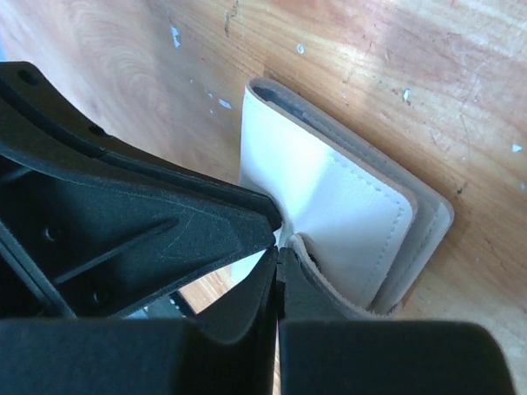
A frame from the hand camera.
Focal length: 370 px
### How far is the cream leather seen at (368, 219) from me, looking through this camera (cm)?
10.8cm.

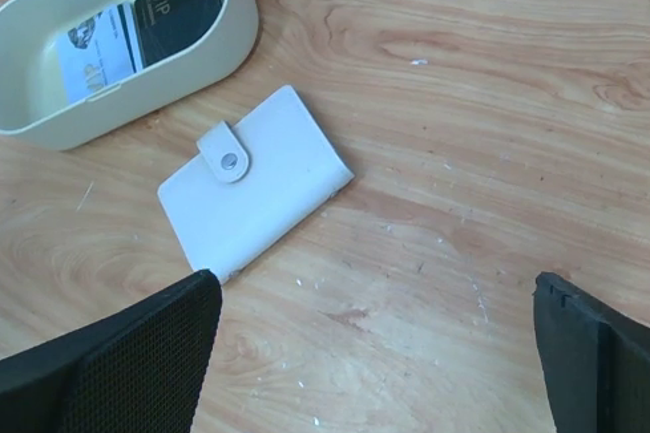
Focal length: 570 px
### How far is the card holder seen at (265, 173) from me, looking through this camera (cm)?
32.1cm.

